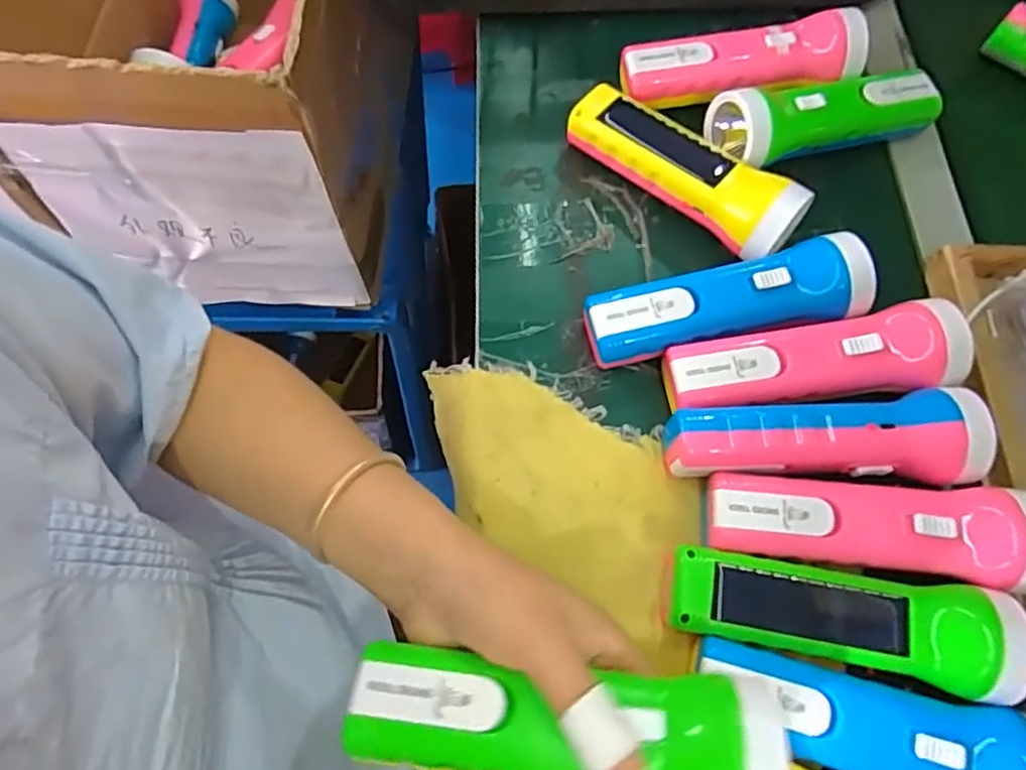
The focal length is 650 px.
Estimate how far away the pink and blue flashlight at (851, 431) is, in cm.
35.4
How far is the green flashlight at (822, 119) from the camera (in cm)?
44.3
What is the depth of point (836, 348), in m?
0.356
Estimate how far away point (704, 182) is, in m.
0.398
